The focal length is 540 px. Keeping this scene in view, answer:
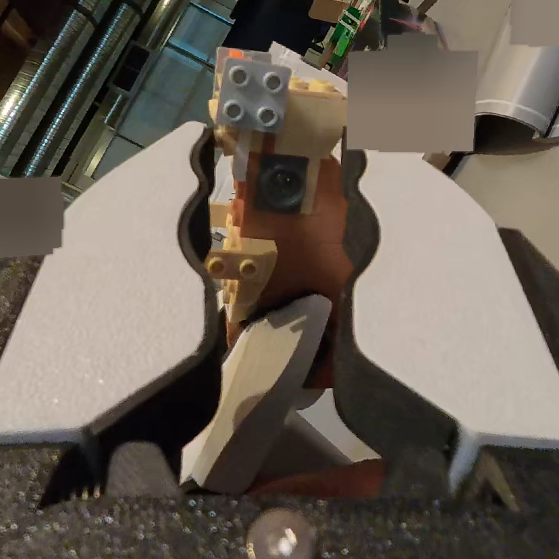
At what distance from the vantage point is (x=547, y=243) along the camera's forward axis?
222mm

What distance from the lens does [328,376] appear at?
17.8 cm

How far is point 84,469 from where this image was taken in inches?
2.74

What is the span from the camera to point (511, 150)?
28.1cm

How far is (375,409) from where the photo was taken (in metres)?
0.076
